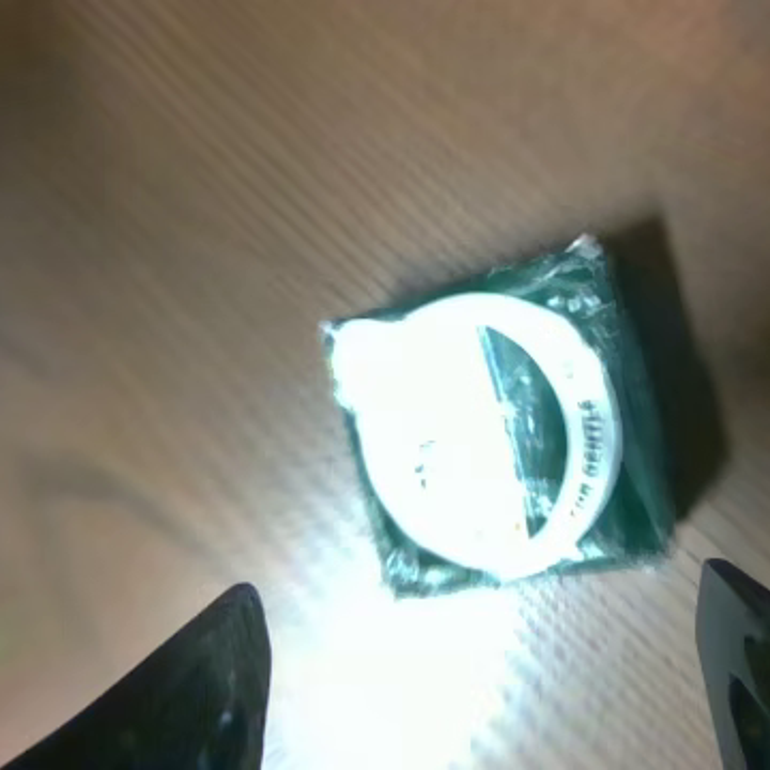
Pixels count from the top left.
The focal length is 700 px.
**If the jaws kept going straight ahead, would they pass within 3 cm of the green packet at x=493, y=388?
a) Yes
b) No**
a

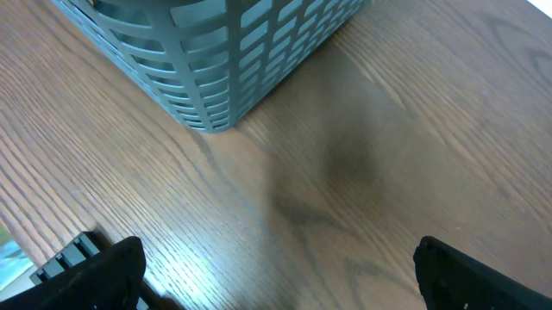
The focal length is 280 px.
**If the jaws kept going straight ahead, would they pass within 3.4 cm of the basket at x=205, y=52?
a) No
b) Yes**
a

